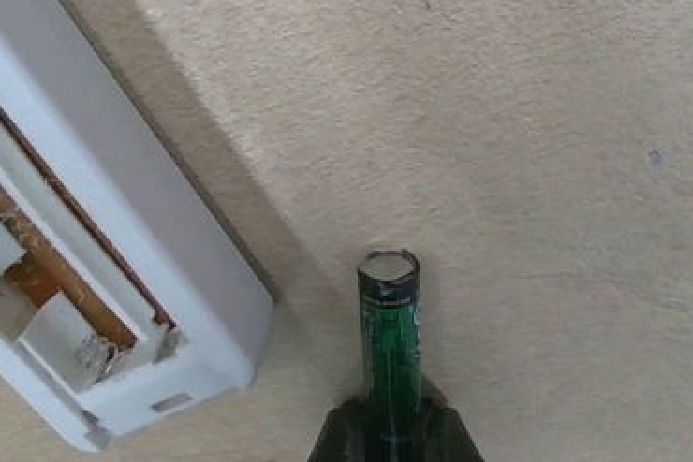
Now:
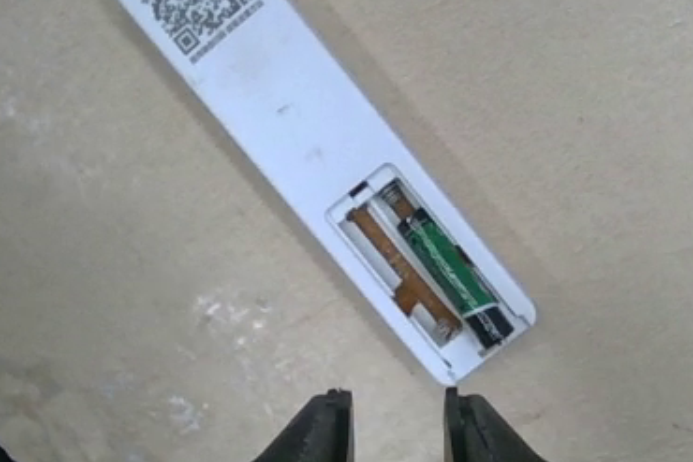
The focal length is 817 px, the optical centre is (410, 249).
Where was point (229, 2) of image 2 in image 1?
out of view
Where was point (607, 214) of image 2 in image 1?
[443, 191]
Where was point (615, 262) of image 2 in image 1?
[439, 272]
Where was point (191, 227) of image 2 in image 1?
out of view
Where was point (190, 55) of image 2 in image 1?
out of view
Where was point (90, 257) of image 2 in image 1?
out of view
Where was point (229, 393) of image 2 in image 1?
out of view
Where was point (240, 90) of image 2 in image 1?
out of view
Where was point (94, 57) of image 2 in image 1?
out of view
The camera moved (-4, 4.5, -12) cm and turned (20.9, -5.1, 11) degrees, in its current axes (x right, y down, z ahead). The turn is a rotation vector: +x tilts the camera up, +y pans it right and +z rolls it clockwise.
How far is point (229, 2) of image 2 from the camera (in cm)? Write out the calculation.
Same point in image 1: out of view, so can't triangulate
Depth by eye ≈ 21.3 cm
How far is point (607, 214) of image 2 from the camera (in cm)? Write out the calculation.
Same point in image 1: (443, 191)
Lens distortion: small
Without the rotation = (443, 191) rotated by (-20.9, 5.1, -11) degrees = (537, 482)
Parallax in y = 482 − 214 = 268 px
Pixels from centre = 482 − 249 = 233 px
Depth = (focal length × move down − pixels from centre × move ahead) / parallax = (817 × 4.5 − 233 × (-12)) / 268 = (3676.5 − (-2796)) / 268 = 6472.5 / 268 = 24.2 cm
